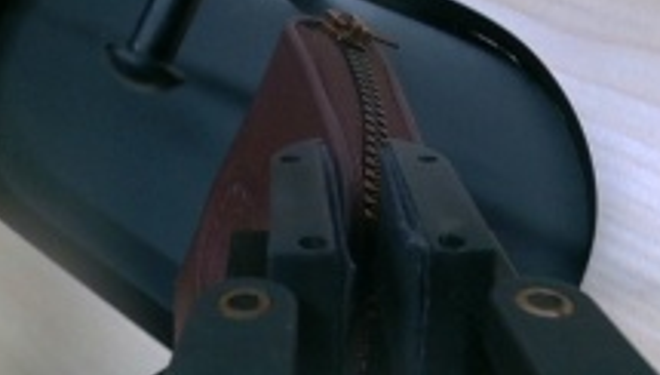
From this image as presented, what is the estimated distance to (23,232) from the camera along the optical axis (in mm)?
275

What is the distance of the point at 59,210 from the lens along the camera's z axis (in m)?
0.294

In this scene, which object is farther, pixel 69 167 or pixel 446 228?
pixel 69 167

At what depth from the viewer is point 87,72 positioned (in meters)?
0.299

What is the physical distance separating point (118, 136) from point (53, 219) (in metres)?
0.048

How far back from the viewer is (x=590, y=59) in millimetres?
229

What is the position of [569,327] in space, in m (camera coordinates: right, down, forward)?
(0.024, 0.014, 0.069)

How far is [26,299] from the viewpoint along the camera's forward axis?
0.296m

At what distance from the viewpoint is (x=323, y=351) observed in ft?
0.264

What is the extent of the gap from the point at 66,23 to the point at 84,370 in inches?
6.25

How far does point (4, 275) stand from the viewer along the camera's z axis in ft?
0.991

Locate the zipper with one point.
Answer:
(363, 84)

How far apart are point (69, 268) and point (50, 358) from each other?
0.048 meters

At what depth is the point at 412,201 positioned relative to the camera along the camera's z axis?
0.298ft

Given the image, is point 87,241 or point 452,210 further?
point 87,241

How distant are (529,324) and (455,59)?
0.599 ft

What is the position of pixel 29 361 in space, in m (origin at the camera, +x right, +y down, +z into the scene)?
(-0.133, 0.077, 0.291)

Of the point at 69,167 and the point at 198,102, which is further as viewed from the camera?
the point at 69,167
